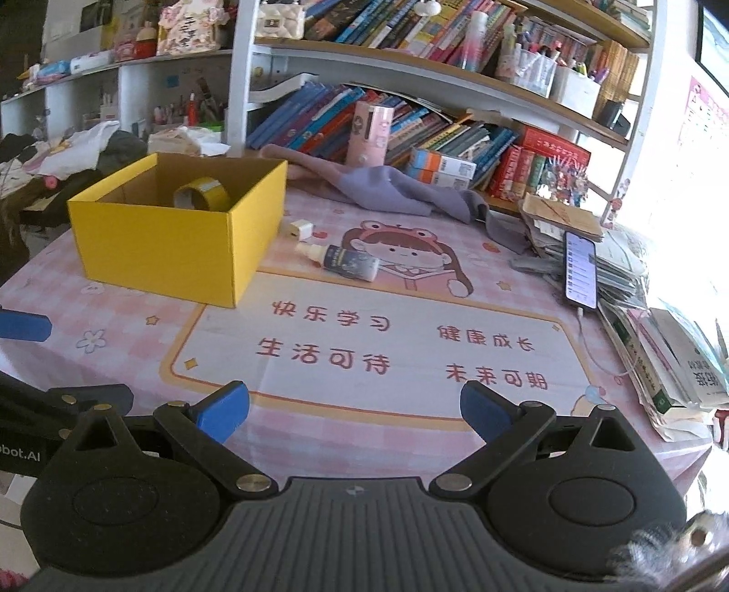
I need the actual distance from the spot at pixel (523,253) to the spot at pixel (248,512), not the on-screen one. 70.7cm
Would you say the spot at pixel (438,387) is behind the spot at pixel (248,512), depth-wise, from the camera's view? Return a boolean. True
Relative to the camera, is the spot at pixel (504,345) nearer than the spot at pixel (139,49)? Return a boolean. True
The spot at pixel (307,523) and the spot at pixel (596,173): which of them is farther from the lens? The spot at pixel (596,173)
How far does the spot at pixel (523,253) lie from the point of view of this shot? 63.5cm
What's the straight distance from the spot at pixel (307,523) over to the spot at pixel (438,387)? 30.2cm
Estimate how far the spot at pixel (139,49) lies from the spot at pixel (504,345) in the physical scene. 105.6cm
